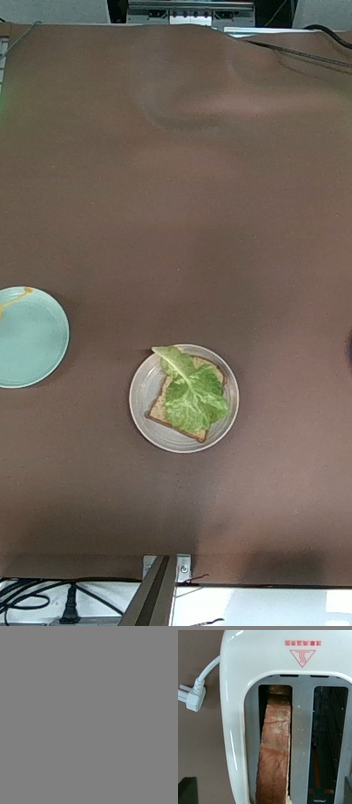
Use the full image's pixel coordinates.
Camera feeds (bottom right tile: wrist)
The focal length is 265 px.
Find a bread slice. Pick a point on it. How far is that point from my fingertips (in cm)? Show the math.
Where the fingertips would meet: pixel (271, 783), depth: about 16.4 cm
Bread slice: pixel (274, 756), depth: about 16.3 cm
Ahead = object depth - fingertip depth = 16.3 - 16.4 = -0.1 cm
Right of the fingertips: about 0.2 cm
Down from the fingertips: about -1.7 cm
Distance = sqrt(ahead^2 + right^2 + down^2) = sqrt((-0.1)^2 + 0.2^2 + (-1.7)^2) = 1.7 cm
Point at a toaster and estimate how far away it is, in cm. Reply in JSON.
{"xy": [303, 654], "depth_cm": 18.0}
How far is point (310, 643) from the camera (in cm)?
17.7
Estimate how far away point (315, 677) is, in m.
0.192
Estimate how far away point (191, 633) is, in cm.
34.1
